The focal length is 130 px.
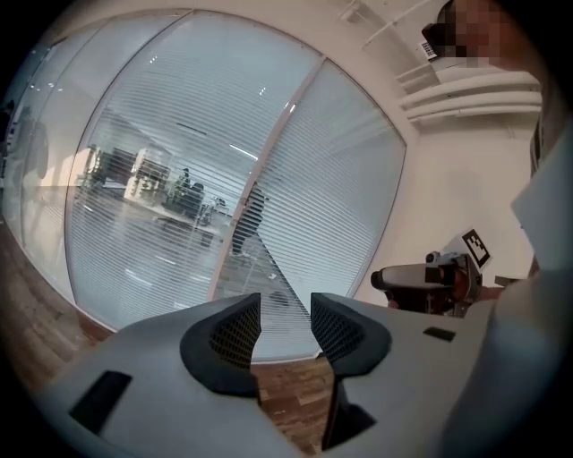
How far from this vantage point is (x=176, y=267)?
550mm

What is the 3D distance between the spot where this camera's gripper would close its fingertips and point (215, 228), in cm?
59.4

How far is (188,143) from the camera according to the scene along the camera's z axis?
46.9cm

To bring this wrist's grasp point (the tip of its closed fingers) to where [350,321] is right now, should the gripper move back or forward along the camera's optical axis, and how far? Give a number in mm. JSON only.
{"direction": "back", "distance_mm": 51}

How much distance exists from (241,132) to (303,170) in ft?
1.227

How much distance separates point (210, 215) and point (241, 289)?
433 mm

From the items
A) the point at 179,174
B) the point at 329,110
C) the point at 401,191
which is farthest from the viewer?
the point at 401,191

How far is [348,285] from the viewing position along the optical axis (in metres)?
1.036

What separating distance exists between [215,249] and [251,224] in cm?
21.2

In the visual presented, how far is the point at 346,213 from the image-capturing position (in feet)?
2.851

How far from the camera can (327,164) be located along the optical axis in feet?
2.453

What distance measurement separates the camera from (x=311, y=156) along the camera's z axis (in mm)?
702

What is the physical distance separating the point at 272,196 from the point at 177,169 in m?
0.470

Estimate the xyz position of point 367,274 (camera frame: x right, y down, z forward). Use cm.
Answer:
(71.8, 40.0, 107.9)

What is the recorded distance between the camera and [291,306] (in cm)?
84.8

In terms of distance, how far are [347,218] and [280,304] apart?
73.0 cm

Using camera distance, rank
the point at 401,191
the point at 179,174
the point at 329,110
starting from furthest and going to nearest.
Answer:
the point at 401,191 > the point at 329,110 > the point at 179,174

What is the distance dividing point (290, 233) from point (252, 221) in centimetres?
22.1

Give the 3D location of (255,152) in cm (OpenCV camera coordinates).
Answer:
(-15.1, -36.9, 58.5)

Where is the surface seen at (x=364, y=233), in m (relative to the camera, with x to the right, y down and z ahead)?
(0.606, 0.026, 0.975)

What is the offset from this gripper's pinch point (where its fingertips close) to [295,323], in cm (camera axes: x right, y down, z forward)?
(5.6, 65.3, 78.8)

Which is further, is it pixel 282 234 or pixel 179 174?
pixel 282 234

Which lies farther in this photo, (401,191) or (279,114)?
(401,191)

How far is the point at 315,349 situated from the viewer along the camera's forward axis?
1.094m

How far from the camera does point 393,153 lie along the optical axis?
0.952 m

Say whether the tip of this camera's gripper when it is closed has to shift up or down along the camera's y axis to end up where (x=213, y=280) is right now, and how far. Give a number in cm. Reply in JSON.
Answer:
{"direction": "down", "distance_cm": 20.8}

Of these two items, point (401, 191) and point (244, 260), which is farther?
point (401, 191)
